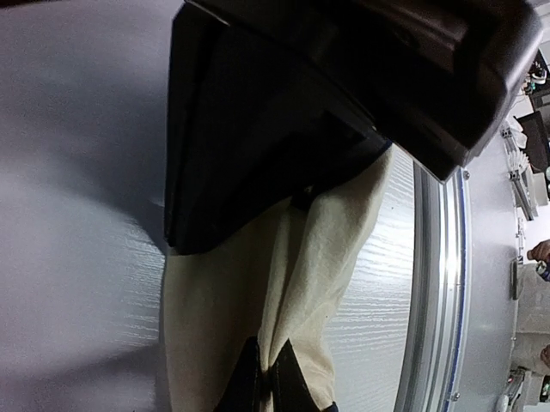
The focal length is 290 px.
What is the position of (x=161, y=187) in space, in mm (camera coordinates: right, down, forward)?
(-41, -5, 110)

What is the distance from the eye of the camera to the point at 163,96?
116 millimetres

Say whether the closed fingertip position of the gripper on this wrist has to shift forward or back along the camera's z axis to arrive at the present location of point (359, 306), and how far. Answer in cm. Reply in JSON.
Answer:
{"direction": "forward", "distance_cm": 7.2}

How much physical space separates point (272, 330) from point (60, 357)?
78 millimetres

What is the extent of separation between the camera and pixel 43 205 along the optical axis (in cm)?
8.3

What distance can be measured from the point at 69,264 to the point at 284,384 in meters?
0.081

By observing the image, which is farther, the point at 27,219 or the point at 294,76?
the point at 27,219

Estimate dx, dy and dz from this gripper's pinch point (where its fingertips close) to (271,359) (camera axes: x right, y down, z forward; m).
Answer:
(0.001, -0.005, -0.014)

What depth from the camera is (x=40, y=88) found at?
0.085 m

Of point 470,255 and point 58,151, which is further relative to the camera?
point 470,255

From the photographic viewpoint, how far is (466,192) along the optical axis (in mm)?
270

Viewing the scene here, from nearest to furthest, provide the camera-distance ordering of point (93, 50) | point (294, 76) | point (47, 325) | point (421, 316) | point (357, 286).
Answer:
1. point (294, 76)
2. point (47, 325)
3. point (93, 50)
4. point (357, 286)
5. point (421, 316)

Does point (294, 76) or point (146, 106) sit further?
point (146, 106)

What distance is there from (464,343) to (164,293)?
0.300 meters

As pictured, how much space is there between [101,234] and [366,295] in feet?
0.496

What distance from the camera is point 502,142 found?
0.542 m

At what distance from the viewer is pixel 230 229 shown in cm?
10.5

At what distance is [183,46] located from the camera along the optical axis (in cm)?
6.3

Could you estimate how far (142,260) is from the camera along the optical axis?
0.101 metres

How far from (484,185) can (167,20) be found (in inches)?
16.76

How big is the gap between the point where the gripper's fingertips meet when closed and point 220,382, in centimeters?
3.0

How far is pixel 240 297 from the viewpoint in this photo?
4.40 inches

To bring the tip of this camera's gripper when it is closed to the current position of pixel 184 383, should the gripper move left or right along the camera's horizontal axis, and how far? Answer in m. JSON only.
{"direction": "left", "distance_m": 0.032}

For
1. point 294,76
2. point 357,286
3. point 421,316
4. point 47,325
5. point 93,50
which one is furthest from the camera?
point 421,316

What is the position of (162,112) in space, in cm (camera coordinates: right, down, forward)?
(-4.4, -3.7, 11.5)

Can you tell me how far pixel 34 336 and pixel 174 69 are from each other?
100 mm

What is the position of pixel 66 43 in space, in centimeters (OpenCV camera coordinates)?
(-8.5, -6.7, 9.2)
